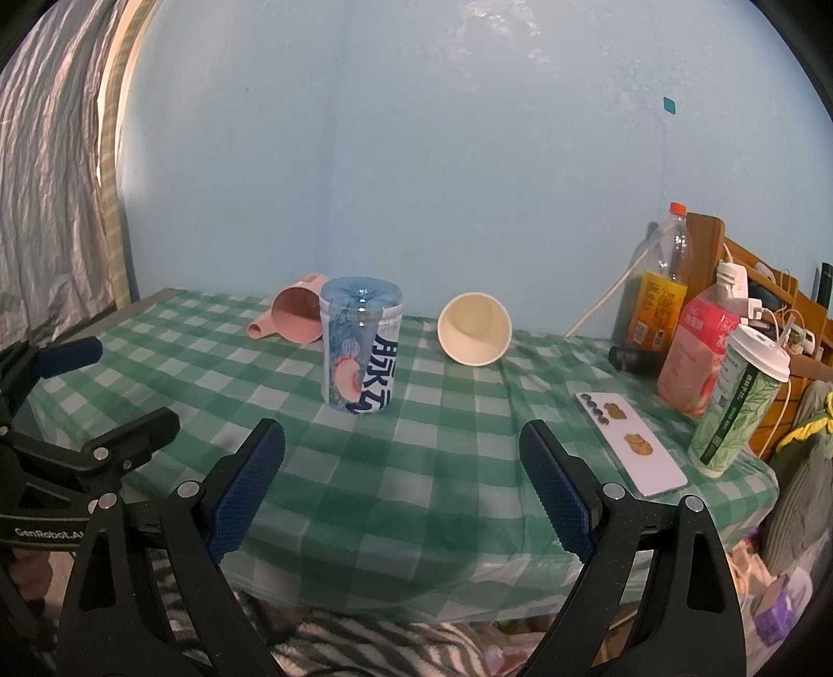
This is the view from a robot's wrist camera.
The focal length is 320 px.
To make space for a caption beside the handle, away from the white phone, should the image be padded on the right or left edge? left
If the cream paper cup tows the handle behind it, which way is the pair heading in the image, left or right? right
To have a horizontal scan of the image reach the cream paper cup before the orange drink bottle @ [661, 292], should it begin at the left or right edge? left
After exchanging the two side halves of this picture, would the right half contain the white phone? no
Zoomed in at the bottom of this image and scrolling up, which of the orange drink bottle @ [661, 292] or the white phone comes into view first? the white phone
